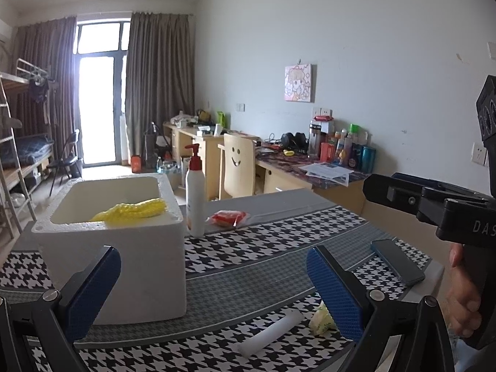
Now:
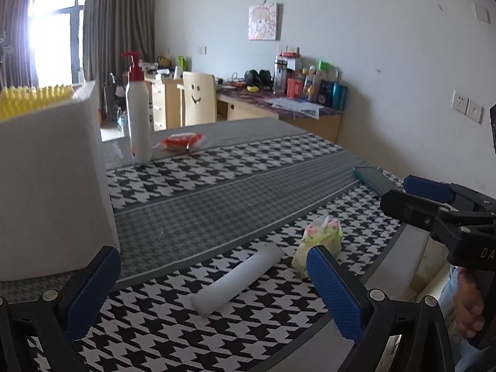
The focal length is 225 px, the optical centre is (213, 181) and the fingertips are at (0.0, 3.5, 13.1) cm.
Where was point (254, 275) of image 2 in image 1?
[281, 332]
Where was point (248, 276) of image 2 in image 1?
[277, 332]
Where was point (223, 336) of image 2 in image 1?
[257, 370]
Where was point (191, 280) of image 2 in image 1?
[238, 333]
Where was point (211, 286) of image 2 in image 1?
[251, 338]
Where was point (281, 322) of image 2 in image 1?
[297, 363]
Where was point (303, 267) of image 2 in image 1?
[316, 327]
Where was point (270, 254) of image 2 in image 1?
[294, 318]
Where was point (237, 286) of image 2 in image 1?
[269, 338]
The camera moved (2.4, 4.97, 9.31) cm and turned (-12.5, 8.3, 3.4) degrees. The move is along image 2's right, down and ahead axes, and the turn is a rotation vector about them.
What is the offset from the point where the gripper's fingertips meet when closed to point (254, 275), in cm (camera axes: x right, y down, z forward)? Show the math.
Match in image 1: (281, 332)
Lens distortion: too large to triangulate
Depth: about 19.3 cm
Right of the camera: about 3.8 cm
Down from the camera: about 8.7 cm
From the fingertips = (right, down, depth) - fingertips = (3.8, 8.7, 19.3) - (0.0, 3.5, 13.1) = (3.8, 5.2, 6.2) cm
Would the fingertips close on that exact spot? no
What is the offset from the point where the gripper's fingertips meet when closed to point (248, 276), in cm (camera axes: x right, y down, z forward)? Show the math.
Match in image 1: (277, 332)
Lens distortion: too large to triangulate
Depth: about 19.0 cm
Right of the camera: about 3.2 cm
Down from the camera: about 8.6 cm
From the fingertips = (right, down, depth) - fingertips = (3.2, 8.6, 19.0) - (0.0, 3.5, 13.1) = (3.2, 5.1, 5.9) cm
Would the fingertips close on that exact spot? no
